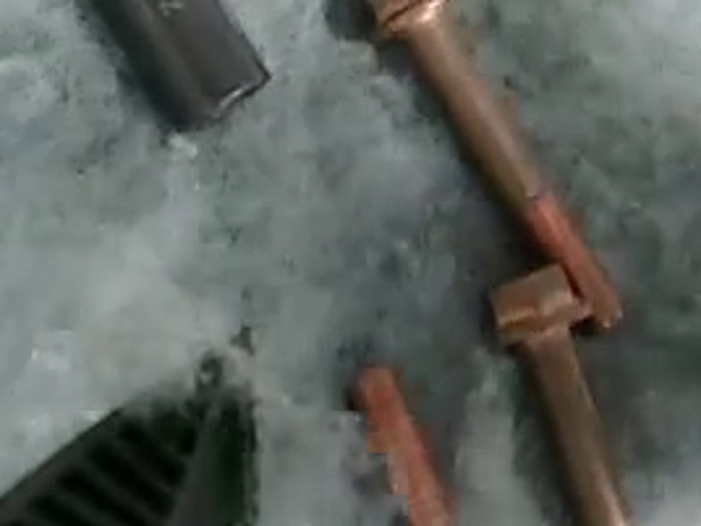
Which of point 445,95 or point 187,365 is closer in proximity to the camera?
point 187,365

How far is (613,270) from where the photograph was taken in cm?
21.6

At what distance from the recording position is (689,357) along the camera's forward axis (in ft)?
0.721

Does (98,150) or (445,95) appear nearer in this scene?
(98,150)

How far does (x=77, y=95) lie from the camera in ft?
0.606

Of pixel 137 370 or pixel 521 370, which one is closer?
pixel 137 370

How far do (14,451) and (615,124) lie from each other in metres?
0.123

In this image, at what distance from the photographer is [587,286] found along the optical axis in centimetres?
20.9

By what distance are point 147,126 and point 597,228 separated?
84 mm

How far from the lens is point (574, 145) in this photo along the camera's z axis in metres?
0.218

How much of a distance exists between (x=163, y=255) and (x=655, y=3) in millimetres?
113

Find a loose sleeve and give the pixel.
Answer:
[171, 14]

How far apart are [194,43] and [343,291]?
0.047 meters

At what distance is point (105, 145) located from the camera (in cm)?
18.5

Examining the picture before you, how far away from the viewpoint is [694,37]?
0.234 meters

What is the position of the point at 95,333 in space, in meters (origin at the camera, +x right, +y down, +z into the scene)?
(-0.039, 0.011, 0.179)

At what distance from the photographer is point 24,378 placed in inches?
6.85

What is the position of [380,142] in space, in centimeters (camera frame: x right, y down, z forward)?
(0.5, -2.1, 20.3)
